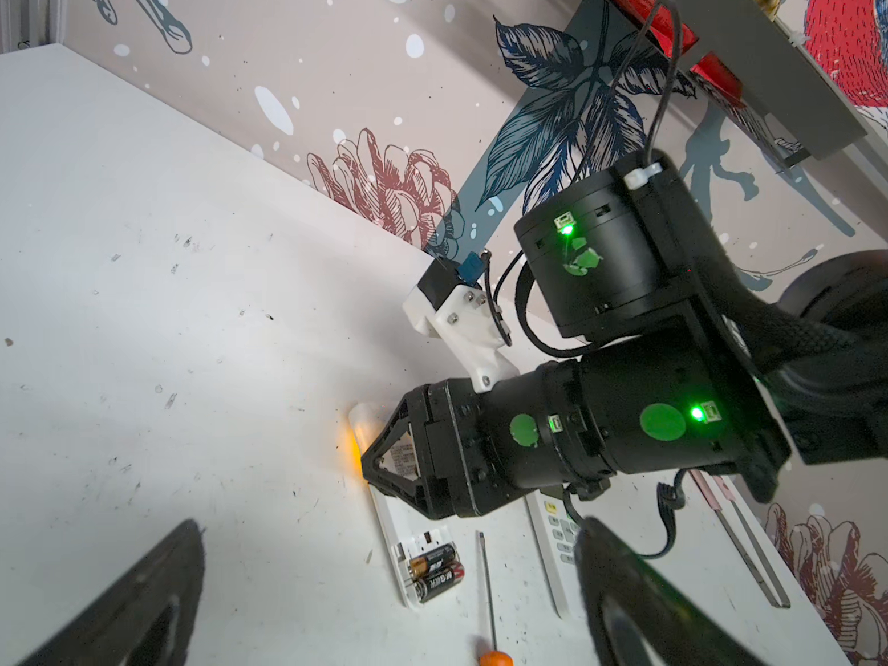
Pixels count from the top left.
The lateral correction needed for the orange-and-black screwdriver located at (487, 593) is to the right.
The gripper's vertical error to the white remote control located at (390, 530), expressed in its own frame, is 15 centimetres down.
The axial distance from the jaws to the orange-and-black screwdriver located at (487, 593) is 10 centimetres.
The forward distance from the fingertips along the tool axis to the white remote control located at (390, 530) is 11 centimetres.
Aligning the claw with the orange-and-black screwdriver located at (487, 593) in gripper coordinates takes 7 centimetres right and 20 centimetres down.
